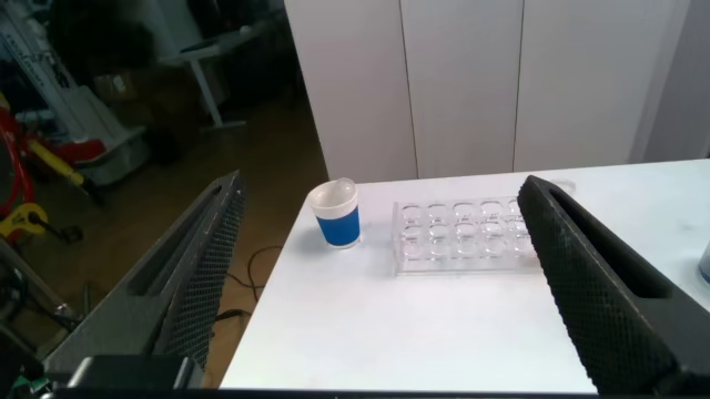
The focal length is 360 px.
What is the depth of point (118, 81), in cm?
298.6
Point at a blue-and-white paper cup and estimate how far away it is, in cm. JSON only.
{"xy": [334, 195], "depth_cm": 56.7}
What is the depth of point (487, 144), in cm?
145.9
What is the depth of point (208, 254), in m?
0.088
